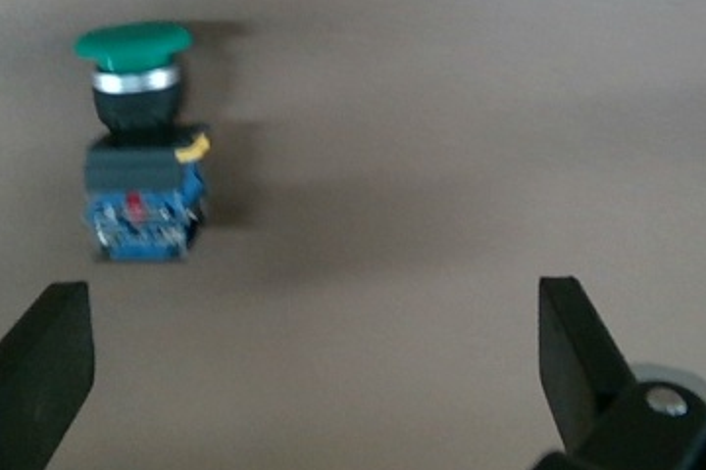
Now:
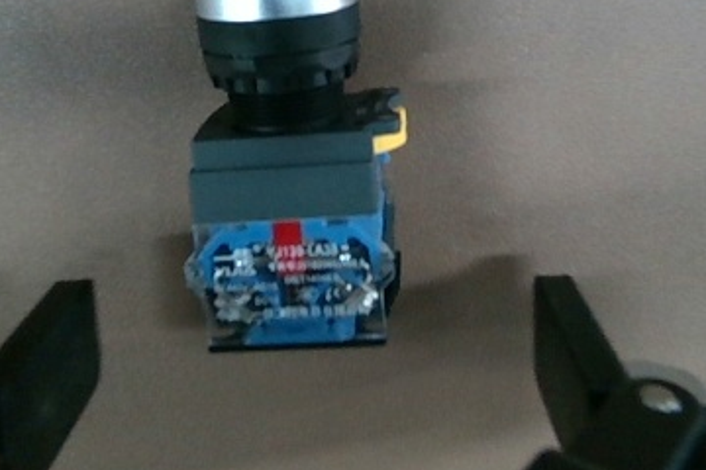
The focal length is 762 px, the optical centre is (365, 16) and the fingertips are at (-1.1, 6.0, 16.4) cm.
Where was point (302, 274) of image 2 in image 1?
[141, 223]
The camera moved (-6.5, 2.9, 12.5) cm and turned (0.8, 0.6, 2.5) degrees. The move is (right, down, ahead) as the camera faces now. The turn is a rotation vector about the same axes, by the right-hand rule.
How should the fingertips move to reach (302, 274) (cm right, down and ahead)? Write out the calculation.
Same point in image 1: (141, 223)
Lens distortion: small
Without the rotation = (141, 223) rotated by (-0.8, -0.6, -2.5) degrees = (141, 245)
Shift in x = 141 - 302 = -161 px
Pixels from centre = 141 - 365 = -224 px
Depth = (focal length * move right - pixels from centre * move ahead) / shift = (762 * (-6.5) - (-224) * 12.5) / (-161) = (-4953 - (-2800)) / (-161) = -2153 / (-161) = 13.4 cm
Right of the camera = (x - centre x) * depth / focal length = (302 - 365) * 13.4 / 762 = -1.1 cm
Down from the camera = (y - centre y) * depth / focal length = (274 - 16) * 13.4 / 762 = 4.5 cm
From the fingertips = (right, down, depth) - fingertips = (-1.1, 4.5, 13.4) - (-1.1, 6.0, 16.4) = (0.0, -1.5, -3.0) cm
Is that point where the fingertips would close? maybe
